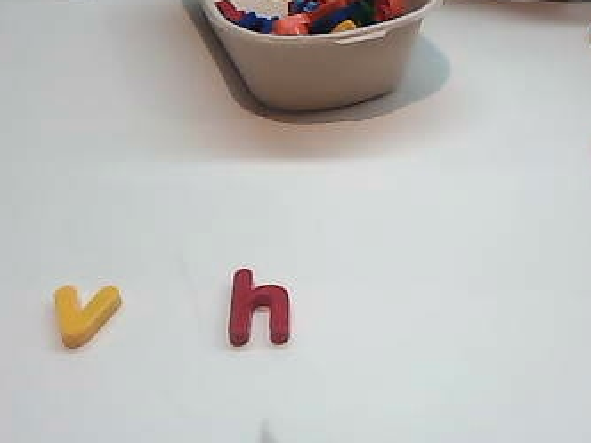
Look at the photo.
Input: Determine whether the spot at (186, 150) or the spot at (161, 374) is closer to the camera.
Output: the spot at (161, 374)
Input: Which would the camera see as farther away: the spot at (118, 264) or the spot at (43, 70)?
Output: the spot at (43, 70)
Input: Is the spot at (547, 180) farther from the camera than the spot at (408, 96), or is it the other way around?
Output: the spot at (408, 96)
